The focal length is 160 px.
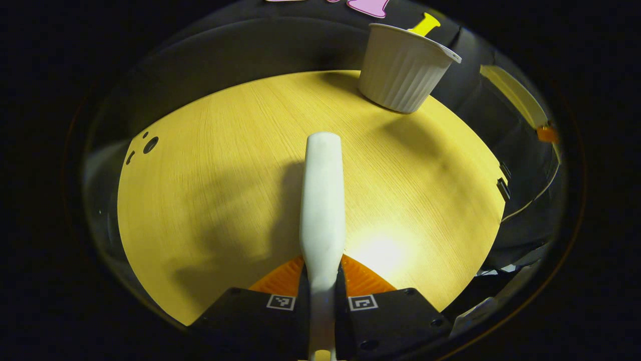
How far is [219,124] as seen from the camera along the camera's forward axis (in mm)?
218

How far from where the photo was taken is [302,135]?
0.746ft

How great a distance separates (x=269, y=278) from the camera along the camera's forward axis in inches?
3.63

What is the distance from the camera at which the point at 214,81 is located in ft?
0.78

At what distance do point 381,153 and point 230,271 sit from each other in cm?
27.1

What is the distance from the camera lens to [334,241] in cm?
10.9

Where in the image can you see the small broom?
(323, 200)

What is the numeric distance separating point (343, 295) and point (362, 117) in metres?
0.30

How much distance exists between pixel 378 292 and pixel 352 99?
367 mm

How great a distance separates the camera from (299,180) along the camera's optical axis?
7.55 inches

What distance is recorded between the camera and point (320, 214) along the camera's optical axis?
0.377 ft

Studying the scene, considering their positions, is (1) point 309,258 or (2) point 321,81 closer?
(1) point 309,258

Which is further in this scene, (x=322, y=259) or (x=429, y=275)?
(x=429, y=275)

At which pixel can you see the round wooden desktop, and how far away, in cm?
(210,180), 17.3 cm

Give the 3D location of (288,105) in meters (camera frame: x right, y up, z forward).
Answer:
(-0.058, 0.164, 0.259)

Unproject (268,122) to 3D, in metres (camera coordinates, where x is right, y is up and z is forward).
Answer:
(-0.084, 0.112, 0.232)

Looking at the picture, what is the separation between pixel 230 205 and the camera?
164mm

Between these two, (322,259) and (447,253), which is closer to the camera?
(322,259)

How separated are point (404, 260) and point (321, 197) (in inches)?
5.71

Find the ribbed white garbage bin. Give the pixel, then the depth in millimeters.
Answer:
(403, 75), 213 millimeters
